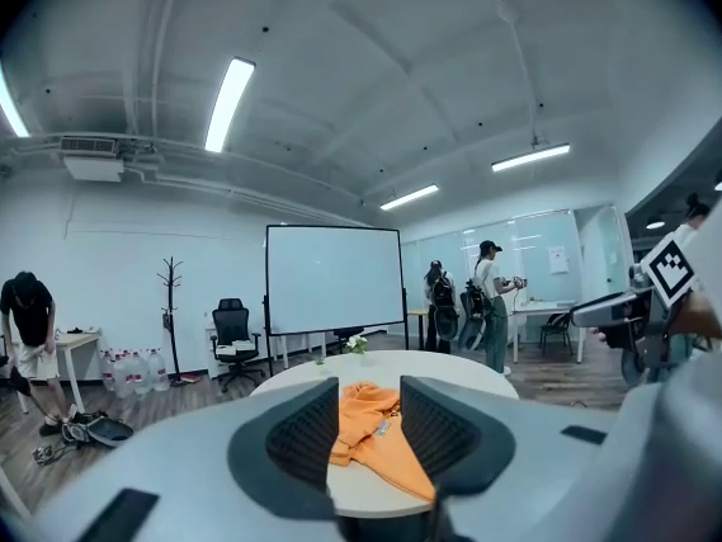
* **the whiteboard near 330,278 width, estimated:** 116.8 cm
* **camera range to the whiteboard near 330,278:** 158.0 cm
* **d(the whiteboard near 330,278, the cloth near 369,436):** 129.0 cm
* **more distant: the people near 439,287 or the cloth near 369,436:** the people
